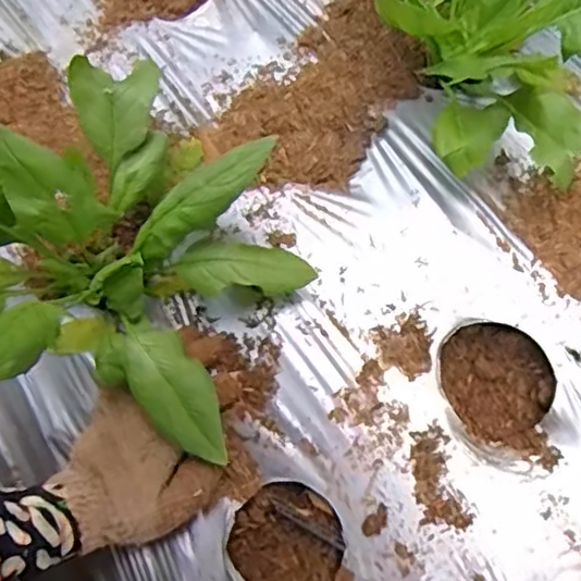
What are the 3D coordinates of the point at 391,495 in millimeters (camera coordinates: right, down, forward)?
(66, 137, 455)

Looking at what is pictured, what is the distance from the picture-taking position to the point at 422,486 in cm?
45.3

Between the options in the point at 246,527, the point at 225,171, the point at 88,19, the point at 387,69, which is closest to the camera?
the point at 225,171

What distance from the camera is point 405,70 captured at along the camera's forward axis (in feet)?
1.812

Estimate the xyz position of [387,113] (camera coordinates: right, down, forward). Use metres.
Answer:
(0.077, -0.142, 0.549)

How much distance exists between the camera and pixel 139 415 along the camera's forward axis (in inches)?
18.53

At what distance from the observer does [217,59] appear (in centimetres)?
58.4

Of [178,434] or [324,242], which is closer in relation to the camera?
[178,434]

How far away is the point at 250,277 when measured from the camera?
1.524ft

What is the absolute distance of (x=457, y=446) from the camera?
46.1cm

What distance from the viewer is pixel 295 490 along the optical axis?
18.91 inches

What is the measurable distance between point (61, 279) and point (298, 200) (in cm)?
19.3

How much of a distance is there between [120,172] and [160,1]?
215 mm

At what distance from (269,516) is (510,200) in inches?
11.55

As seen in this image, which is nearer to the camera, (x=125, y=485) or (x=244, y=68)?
(x=125, y=485)

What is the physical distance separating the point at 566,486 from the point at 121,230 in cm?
36.4

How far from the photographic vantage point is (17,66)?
0.588 meters

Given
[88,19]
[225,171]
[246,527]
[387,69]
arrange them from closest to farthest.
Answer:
[225,171]
[246,527]
[387,69]
[88,19]

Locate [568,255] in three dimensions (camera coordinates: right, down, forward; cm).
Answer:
(19.4, -2.5, 48.9)

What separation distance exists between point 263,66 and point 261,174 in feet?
0.349

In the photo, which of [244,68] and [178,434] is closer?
[178,434]

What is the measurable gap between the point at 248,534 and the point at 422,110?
1.162 feet

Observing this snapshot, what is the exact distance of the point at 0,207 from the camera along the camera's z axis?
44.0 cm
